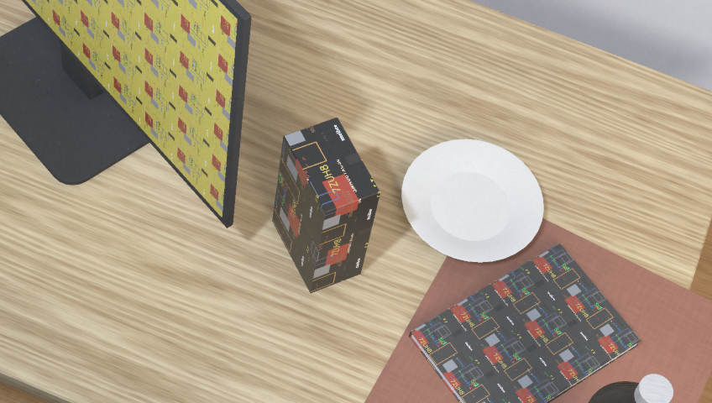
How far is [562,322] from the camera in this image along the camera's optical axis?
168.6 centimetres

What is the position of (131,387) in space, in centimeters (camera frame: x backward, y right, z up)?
(-160.4, -23.5, -19.4)

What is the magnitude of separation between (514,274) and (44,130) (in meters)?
0.555

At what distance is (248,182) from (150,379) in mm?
267

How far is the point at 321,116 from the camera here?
5.936ft

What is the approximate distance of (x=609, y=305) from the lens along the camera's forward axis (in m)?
1.704

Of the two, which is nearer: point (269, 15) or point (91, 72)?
point (91, 72)

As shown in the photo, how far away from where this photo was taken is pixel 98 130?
5.747ft

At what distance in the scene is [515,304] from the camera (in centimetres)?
169.1

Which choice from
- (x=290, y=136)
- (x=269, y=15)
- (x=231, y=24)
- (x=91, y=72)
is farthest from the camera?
(x=269, y=15)

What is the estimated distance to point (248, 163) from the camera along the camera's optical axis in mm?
1764

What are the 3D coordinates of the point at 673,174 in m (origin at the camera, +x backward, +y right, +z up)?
(-1.823, 0.377, 0.032)

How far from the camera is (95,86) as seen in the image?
69.18 inches

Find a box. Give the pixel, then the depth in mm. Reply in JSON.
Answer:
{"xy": [324, 204], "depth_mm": 1541}

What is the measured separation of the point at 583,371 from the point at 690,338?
139 mm

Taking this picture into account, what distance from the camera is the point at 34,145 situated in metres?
1.732

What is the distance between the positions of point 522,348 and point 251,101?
0.436 m

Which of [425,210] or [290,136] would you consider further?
[425,210]
